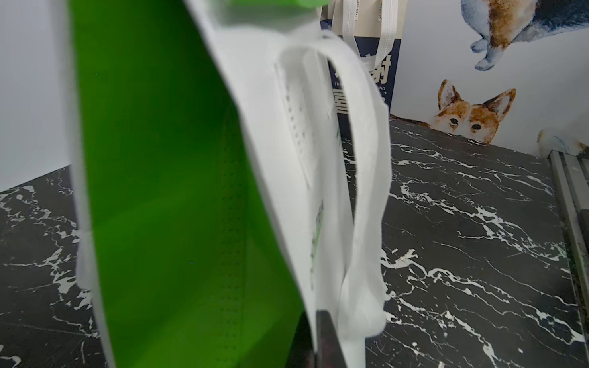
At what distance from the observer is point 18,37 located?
399 mm

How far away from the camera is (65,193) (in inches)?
15.86

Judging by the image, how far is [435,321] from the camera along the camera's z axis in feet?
0.845

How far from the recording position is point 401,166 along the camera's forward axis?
0.471 m

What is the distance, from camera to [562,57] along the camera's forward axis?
0.444 meters

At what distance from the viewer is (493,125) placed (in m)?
0.557

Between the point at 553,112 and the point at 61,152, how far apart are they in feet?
2.982

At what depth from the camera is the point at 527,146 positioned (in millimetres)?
537

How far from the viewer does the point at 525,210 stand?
0.378 meters

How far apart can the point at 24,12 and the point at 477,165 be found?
2.447 feet

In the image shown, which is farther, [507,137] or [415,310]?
[507,137]

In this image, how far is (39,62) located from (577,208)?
84.4cm

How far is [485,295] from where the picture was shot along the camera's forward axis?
0.908 ft

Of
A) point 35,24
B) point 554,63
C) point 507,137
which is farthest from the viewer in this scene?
point 507,137

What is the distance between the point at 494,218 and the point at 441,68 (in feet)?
1.182

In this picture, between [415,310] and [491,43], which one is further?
[491,43]

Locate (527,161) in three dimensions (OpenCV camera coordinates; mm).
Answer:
(458, -42, 484)

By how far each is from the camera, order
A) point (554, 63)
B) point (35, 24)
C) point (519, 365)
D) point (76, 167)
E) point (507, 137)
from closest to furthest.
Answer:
1. point (76, 167)
2. point (519, 365)
3. point (35, 24)
4. point (554, 63)
5. point (507, 137)

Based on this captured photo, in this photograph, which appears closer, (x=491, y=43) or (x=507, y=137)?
(x=491, y=43)

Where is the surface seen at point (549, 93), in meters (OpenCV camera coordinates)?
(0.502, -0.167, 0.477)

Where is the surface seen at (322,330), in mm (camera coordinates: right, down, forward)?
(8, 39, 77)

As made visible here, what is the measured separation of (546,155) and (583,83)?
0.143 m

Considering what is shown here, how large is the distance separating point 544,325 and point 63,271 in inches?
19.53
